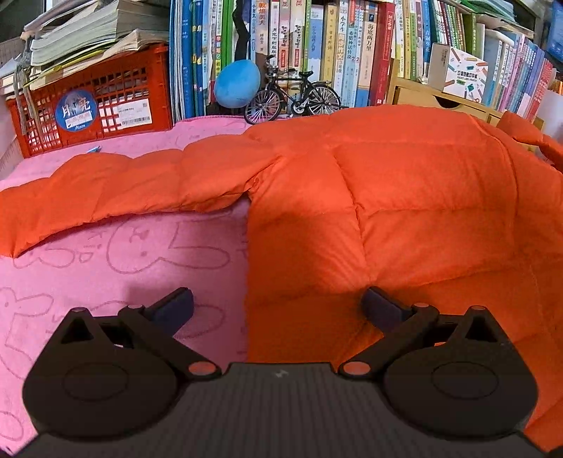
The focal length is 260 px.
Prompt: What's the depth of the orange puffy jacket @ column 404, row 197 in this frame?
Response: 15.8 cm.

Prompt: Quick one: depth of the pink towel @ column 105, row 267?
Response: 16.2 cm.

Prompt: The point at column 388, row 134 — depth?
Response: 18.3 cm.

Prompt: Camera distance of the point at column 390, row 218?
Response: 15.4 cm.

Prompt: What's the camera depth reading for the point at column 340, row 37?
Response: 34.7 cm.

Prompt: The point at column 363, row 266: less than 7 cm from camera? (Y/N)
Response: N.

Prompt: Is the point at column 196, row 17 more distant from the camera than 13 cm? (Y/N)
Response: Y.

